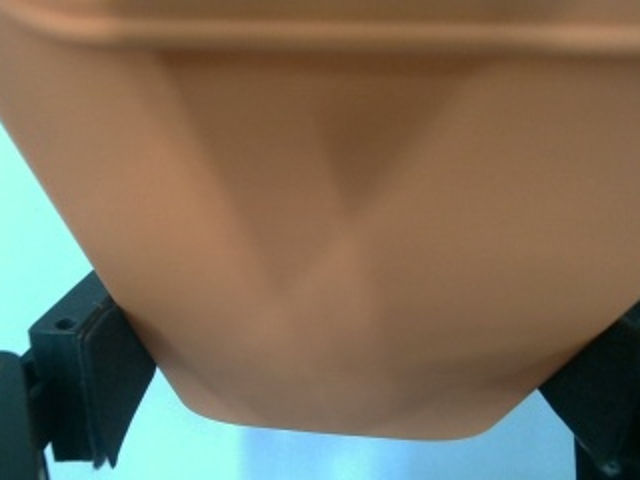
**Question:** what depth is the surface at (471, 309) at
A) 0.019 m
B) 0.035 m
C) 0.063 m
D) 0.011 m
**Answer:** C) 0.063 m

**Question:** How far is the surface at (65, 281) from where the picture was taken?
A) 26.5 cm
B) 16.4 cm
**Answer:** B) 16.4 cm

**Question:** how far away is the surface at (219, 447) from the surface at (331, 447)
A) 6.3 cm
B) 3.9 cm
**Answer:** B) 3.9 cm

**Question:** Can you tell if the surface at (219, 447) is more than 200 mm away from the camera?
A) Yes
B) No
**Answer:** B) No

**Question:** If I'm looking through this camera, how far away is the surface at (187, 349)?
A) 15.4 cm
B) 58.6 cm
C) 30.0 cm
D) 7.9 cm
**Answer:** D) 7.9 cm

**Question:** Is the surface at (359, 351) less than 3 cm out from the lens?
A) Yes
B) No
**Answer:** B) No

